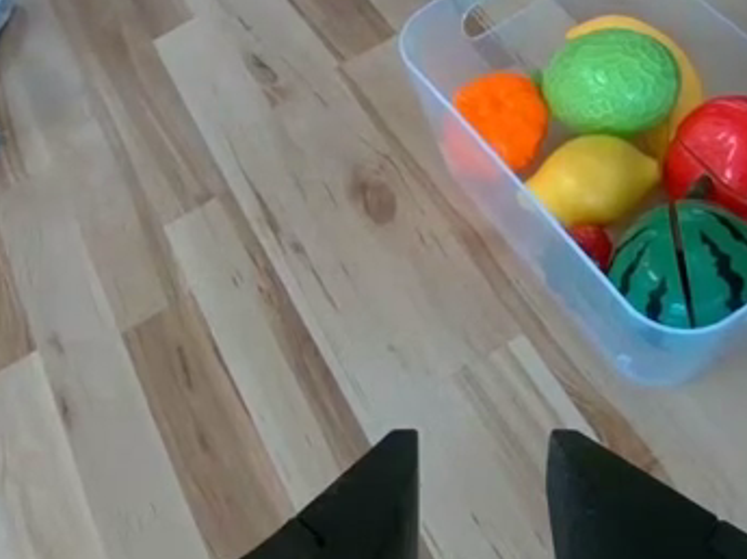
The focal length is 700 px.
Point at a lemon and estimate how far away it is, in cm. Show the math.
Position in the image: (592, 183)
Opposite edges: (562, 146), (628, 212)
Span in the image = sqrt((628 - 562)^2 + (212 - 146)^2) = 93 px
Actual span ≈ 4.2 cm
Distance from the camera = focal length * actual span / span in the image = 700 * 4.2 / 93 = 31.6 cm
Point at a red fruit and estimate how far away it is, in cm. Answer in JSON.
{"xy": [737, 144], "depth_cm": 29.6}
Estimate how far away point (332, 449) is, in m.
0.321
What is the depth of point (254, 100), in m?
0.417
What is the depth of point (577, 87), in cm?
31.4
